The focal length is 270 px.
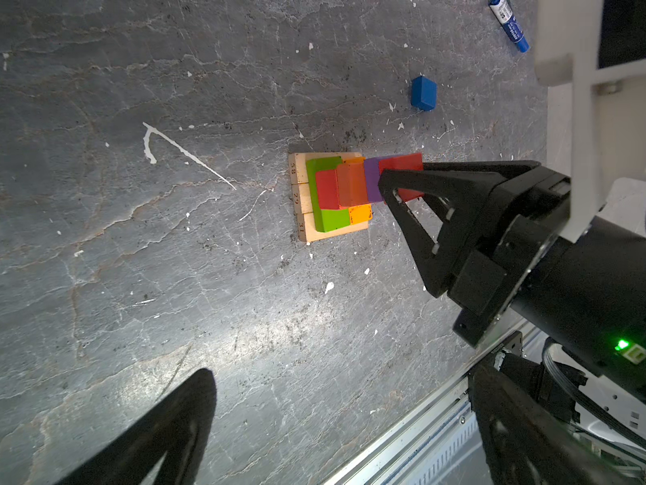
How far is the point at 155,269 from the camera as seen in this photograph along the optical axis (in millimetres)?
203

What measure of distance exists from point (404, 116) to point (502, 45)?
0.975 ft

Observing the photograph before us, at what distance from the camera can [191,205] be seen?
0.210 metres

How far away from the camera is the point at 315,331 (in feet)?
0.915

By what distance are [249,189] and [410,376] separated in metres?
0.310

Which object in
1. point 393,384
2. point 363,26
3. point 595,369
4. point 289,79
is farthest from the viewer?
point 393,384

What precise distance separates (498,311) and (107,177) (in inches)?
9.14

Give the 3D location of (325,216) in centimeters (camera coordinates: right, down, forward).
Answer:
(0.4, -2.2, 23.8)

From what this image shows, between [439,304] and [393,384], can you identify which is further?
[439,304]

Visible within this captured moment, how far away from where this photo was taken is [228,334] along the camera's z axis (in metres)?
0.234

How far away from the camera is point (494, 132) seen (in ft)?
1.440

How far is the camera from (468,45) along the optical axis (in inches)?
14.91

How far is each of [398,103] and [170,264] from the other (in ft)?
0.925

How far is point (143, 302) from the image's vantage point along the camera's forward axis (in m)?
0.202

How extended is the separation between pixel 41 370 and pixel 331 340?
0.208 metres

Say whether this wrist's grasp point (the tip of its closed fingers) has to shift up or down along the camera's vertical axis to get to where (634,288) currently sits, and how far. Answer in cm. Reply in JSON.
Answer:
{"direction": "up", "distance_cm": 3.0}

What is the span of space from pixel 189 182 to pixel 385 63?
9.53 inches

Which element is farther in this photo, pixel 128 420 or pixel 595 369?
pixel 128 420

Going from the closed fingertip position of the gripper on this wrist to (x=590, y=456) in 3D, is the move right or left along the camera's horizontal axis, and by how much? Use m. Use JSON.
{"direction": "right", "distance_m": 0.048}

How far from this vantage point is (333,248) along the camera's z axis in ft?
0.923

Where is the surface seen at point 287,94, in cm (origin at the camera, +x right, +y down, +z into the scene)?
(-3.0, -12.3, 24.0)

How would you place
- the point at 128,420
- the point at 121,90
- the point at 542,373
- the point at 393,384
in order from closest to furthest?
the point at 121,90 < the point at 128,420 < the point at 393,384 < the point at 542,373

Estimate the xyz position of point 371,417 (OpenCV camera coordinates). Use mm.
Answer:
(60, 197, 333)

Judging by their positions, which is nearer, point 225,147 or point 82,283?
point 82,283

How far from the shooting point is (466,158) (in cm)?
39.8

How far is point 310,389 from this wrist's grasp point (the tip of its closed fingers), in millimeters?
208

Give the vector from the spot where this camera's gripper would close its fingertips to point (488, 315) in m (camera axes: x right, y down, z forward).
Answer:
(0.064, -0.017, 0.016)
